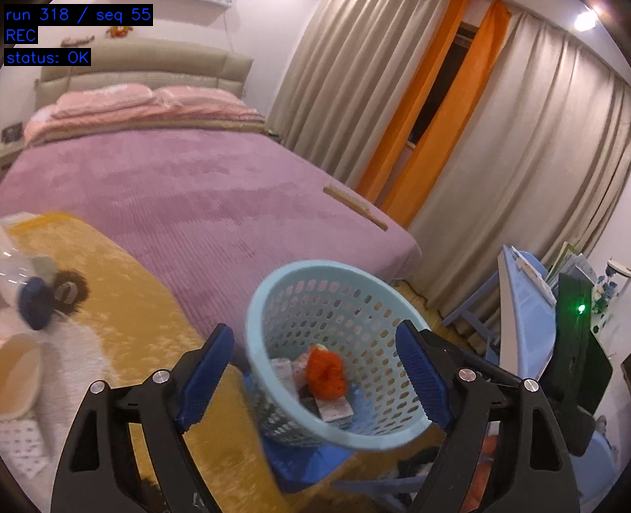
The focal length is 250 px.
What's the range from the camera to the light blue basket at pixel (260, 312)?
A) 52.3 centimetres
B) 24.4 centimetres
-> B)
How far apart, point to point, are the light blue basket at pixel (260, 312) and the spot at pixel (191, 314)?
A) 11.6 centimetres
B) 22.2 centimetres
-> B)
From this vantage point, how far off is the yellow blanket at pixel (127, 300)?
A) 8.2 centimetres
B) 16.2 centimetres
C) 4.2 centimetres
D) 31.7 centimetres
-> B)
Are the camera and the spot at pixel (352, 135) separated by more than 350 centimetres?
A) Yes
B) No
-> B)
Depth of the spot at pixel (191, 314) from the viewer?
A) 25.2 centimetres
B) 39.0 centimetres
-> B)
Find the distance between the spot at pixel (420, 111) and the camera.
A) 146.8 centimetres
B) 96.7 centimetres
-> A)
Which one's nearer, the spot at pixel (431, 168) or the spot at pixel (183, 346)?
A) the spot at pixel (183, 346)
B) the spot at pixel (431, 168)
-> A)
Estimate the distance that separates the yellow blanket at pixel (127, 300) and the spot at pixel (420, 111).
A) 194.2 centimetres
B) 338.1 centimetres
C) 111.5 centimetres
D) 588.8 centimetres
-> A)
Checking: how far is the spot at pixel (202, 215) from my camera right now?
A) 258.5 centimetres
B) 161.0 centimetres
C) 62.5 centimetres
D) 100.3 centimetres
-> C)
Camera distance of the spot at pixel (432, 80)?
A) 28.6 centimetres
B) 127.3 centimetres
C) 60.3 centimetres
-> B)
